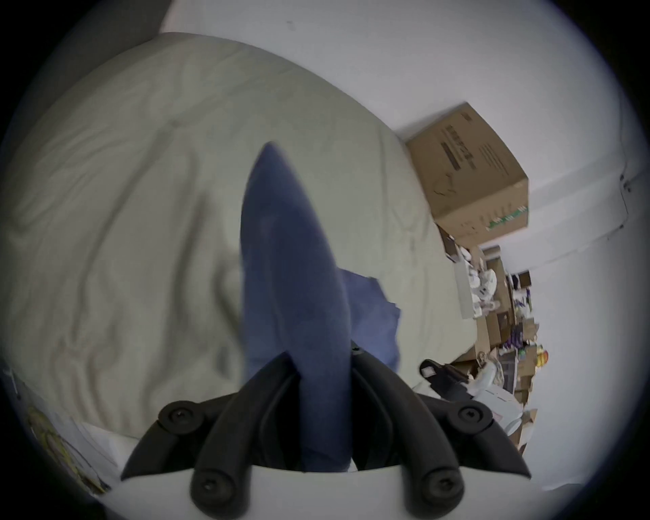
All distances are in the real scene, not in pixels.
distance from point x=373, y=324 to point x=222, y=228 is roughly 11.6 inches
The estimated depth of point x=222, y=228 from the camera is 9.1 inches.
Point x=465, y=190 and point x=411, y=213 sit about 14.0 inches from each other.
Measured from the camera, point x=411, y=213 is 24.0 inches away.
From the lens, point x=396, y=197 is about 22.8 inches away.
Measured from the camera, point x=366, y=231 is 16.3 inches away.
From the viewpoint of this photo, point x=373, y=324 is 13.1 inches away.
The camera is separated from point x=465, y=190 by 26.1 inches.
